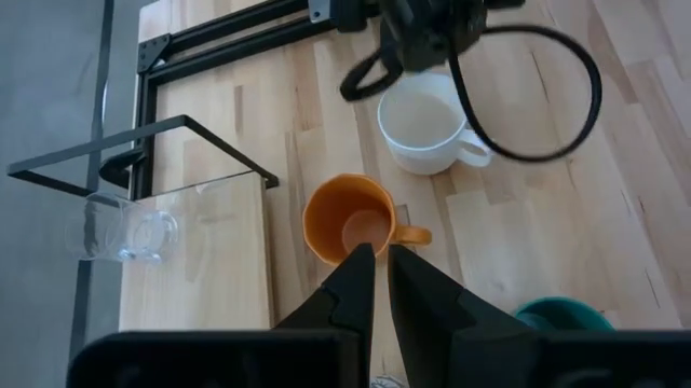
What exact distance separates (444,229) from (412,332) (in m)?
0.33

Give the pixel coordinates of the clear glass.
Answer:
(122, 229)

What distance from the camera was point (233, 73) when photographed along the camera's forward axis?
0.53 metres

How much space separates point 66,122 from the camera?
1.91 meters

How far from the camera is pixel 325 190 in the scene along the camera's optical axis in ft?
1.11

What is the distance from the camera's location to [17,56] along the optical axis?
2.18 meters

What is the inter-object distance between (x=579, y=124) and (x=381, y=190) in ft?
0.80

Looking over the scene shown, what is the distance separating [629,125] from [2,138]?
2.84 meters

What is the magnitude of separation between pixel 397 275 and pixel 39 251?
2.23 meters

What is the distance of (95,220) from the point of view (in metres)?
0.36

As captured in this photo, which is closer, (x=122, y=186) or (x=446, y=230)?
(x=446, y=230)

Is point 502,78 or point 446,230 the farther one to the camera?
point 502,78

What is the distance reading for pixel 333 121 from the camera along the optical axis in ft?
1.52

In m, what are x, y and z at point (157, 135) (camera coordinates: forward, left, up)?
(0.539, 0.297, 0.096)

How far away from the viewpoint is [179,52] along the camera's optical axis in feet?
1.87

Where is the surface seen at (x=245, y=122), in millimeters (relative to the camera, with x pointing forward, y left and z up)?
(501, 148, 108)

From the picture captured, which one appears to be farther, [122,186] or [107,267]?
[107,267]

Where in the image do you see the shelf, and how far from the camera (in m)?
[206, 271], 0.400 m

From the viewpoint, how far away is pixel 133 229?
0.37m
